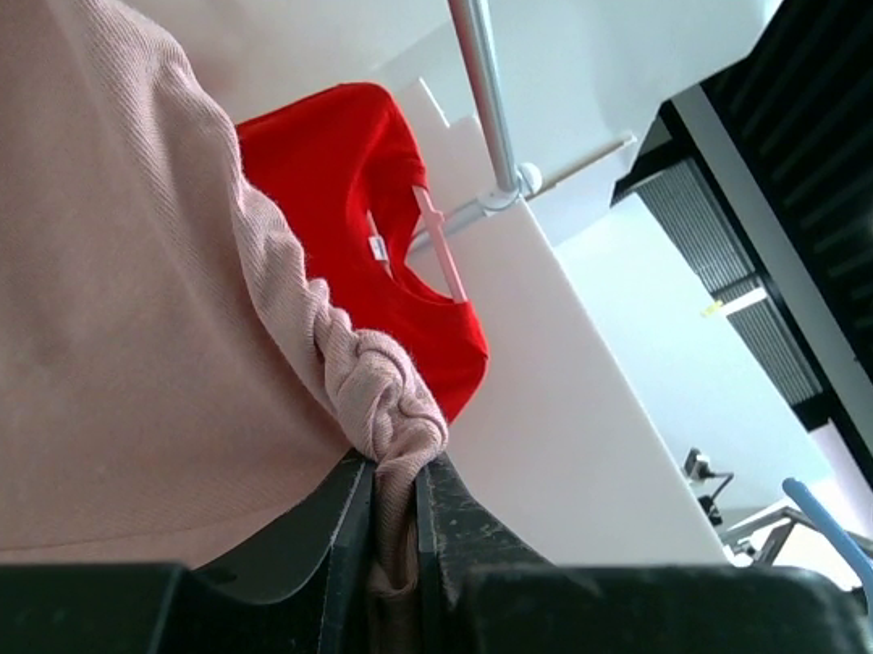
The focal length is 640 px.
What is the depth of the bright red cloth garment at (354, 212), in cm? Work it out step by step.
Physical size ~ 35.1 cm
Edge pixels: (303, 100), (449, 420)
Apparent size = sqrt((449 - 303)**2 + (420 - 100)**2) = 352 px
Distance from the camera = focal length * physical size / apparent size = 640 * 35.1 / 352 = 63.8 cm
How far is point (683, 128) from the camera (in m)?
3.69
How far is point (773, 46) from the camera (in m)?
2.91
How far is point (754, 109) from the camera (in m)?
3.29
